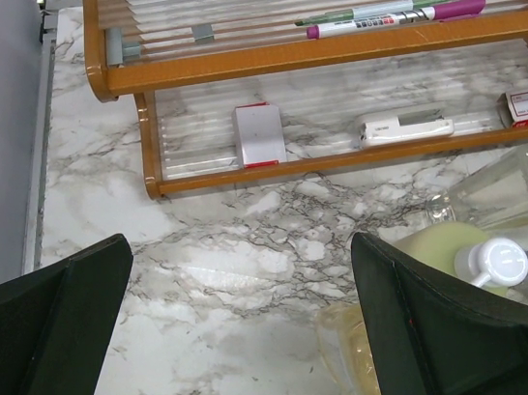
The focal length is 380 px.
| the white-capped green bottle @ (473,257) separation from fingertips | 17 cm. |
